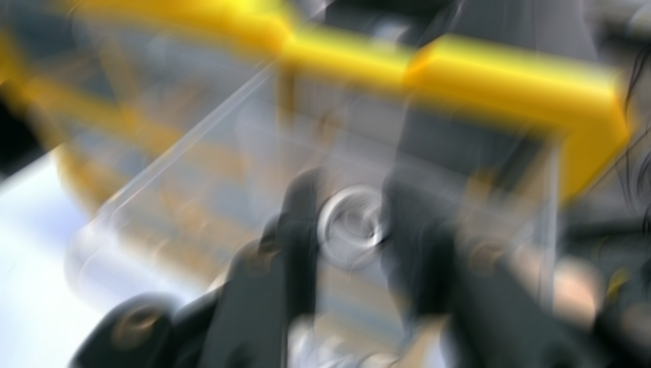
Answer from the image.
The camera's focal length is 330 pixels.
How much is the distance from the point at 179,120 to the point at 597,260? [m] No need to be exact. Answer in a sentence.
The straight-line distance between the point at 179,120 and the point at 597,260 is 1.62 metres.
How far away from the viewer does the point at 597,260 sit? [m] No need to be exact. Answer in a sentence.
The distance between the lens and the point at 597,260 is 1.29 metres.
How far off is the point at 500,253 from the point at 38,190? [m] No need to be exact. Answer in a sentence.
The actual distance between the point at 38,190 and the point at 500,253 is close to 0.60 metres.
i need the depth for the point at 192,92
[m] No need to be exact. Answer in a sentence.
The distance between the lens and the point at 192,92 is 0.20 metres.
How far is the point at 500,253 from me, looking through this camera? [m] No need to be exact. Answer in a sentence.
The point at 500,253 has a depth from the camera of 0.07 metres.
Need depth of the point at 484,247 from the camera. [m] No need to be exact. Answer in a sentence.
From the viewpoint of this photo, the point at 484,247 is 0.07 metres away.
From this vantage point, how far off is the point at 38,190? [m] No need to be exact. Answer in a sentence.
The distance between the lens and the point at 38,190 is 0.47 metres.
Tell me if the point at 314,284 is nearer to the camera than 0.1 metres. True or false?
True
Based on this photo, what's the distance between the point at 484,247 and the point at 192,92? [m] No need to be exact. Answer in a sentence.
The distance from the point at 484,247 to the point at 192,92 is 0.18 metres.
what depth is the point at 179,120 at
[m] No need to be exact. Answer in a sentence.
From the lens, the point at 179,120 is about 0.22 metres away.
